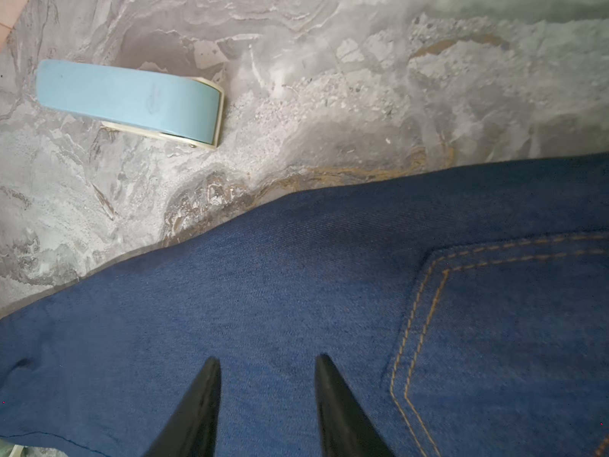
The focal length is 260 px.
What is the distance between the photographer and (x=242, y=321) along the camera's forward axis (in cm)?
17.2

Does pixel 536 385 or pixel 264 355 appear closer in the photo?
pixel 536 385

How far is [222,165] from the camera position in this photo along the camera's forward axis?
0.194m

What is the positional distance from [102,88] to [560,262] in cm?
26.3

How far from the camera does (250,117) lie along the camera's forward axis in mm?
182

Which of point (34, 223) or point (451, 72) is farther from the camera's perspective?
point (34, 223)

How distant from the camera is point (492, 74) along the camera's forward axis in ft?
0.438

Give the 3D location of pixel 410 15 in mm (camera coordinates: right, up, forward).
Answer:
(55, 105, 143)

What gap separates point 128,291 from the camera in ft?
0.722

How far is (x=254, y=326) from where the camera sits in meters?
0.168

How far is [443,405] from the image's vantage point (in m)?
0.131

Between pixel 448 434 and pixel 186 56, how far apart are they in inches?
11.32

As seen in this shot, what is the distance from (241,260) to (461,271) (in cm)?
11.8

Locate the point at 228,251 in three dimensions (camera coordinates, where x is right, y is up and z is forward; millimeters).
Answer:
(-53, -14, 168)

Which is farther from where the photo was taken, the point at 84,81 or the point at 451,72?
the point at 84,81

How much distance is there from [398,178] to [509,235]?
5.1cm

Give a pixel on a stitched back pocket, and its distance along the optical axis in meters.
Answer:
(530, 336), 0.119 meters

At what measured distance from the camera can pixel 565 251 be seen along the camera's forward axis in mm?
116
